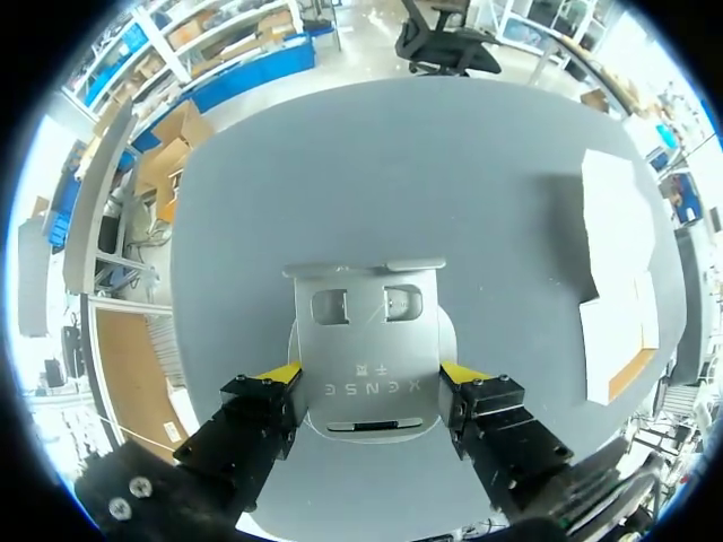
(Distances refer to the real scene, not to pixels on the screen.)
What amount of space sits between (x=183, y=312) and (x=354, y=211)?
10.38 inches

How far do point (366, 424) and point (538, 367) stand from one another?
9.01 inches

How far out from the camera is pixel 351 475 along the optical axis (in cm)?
20.2

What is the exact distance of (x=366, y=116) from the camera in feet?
0.918

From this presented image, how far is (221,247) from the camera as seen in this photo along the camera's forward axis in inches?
10.08

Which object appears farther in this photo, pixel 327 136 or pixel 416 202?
pixel 327 136

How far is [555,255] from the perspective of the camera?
23.4cm

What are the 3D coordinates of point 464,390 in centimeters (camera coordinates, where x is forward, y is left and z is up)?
(7.5, -3.4, -4.1)

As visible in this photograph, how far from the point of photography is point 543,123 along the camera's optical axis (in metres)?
0.274

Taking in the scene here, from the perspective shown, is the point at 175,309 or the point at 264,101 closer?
the point at 175,309

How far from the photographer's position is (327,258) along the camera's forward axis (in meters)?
0.246

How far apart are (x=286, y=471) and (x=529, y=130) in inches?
23.95

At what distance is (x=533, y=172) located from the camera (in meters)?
0.255

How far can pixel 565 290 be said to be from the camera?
0.741 ft

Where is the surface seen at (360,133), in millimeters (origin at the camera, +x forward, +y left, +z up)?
(274, 14, 194)

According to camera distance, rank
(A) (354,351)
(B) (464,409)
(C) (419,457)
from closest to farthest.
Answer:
(B) (464,409) < (A) (354,351) < (C) (419,457)

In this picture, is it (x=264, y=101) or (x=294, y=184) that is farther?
(x=264, y=101)

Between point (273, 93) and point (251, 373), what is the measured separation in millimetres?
1937

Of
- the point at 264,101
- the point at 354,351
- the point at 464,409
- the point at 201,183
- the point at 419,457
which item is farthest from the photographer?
the point at 264,101

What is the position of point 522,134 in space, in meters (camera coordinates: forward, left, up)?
(0.268, -0.239, 0.229)

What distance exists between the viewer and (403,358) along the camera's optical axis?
3.81 inches

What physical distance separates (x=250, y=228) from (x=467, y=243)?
0.253 m

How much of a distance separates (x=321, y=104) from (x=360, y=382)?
1.243ft
